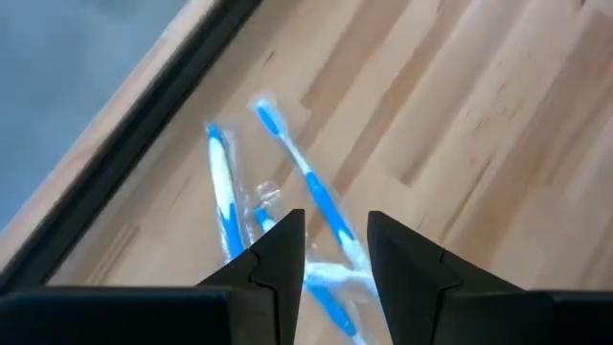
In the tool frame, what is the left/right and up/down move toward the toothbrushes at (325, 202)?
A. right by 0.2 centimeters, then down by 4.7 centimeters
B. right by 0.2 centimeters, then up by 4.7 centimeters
A
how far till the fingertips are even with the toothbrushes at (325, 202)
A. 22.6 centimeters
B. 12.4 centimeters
B
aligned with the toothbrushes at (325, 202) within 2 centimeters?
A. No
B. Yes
A
